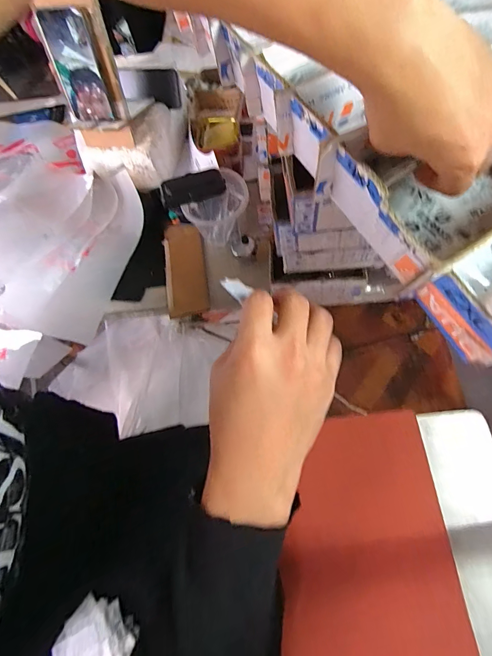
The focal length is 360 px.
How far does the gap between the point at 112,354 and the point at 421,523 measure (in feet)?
4.04

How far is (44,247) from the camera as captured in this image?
0.61 meters

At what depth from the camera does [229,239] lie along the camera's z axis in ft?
2.15

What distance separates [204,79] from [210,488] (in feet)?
2.91

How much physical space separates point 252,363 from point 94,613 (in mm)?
335

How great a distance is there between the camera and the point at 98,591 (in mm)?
430

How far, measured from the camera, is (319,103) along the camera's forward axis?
27.7cm

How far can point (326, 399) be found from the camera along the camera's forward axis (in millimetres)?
265

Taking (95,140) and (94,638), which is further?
(95,140)

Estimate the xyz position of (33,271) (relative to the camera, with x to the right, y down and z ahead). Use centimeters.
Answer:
(-34.1, -10.3, 59.9)

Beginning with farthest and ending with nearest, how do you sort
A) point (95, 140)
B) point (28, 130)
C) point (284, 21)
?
point (28, 130)
point (95, 140)
point (284, 21)

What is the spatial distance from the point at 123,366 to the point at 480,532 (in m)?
1.23

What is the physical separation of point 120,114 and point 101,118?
0.04 meters

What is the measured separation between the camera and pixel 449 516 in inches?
16.40

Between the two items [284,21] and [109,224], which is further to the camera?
[109,224]

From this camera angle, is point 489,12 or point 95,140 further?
point 95,140

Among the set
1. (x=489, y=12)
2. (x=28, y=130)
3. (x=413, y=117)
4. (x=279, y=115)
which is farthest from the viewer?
(x=28, y=130)

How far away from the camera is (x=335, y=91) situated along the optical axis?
27.3 centimetres

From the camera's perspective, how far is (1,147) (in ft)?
2.58

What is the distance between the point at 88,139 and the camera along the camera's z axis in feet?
2.02

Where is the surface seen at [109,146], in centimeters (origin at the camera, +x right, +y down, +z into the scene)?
(-25.6, -34.7, 63.1)

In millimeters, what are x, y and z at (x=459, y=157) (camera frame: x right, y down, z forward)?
(131, -105, 192)

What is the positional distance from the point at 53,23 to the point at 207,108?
0.36m
